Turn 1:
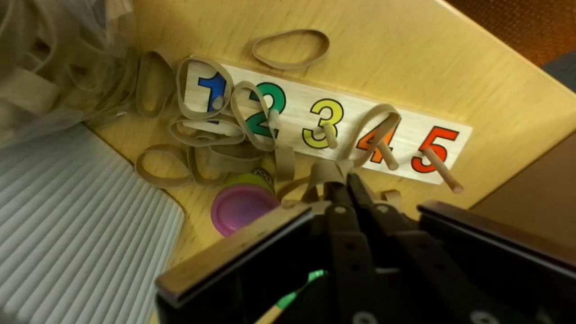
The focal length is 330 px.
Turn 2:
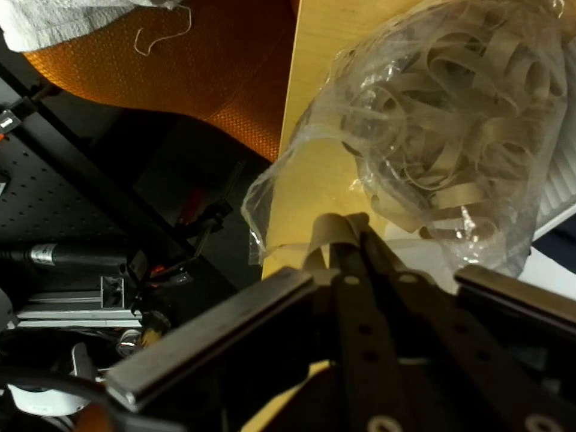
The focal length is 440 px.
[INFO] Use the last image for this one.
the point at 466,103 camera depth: 24.6 cm
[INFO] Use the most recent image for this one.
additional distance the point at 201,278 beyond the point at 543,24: 35.5 cm
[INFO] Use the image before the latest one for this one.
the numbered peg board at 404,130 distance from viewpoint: 25.6 cm
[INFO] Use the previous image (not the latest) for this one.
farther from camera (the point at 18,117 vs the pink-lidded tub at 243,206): The pink-lidded tub at 243,206
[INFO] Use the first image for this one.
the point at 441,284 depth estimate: 7.8 cm
